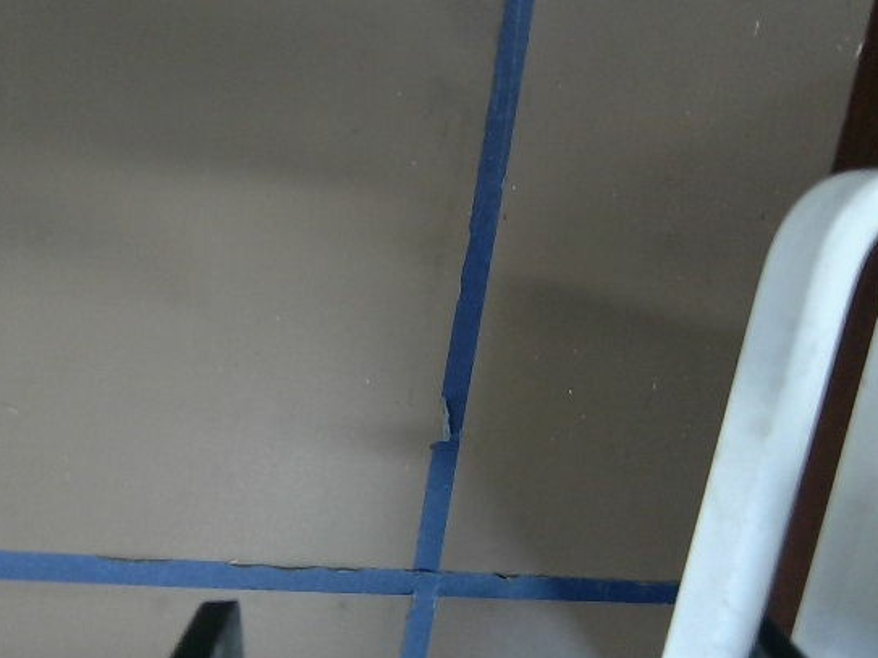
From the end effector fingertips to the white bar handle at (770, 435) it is 7.2 cm.
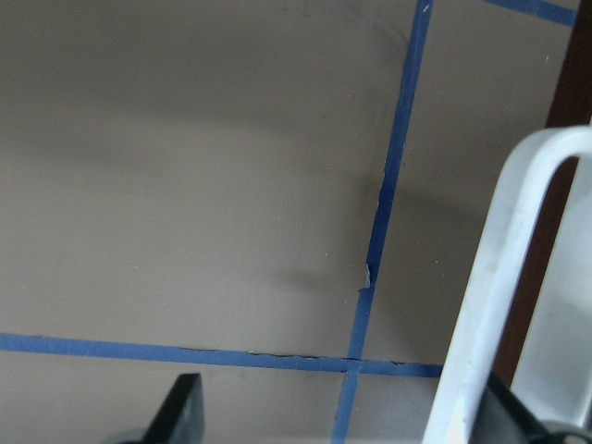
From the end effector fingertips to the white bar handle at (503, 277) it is 7.2 cm.
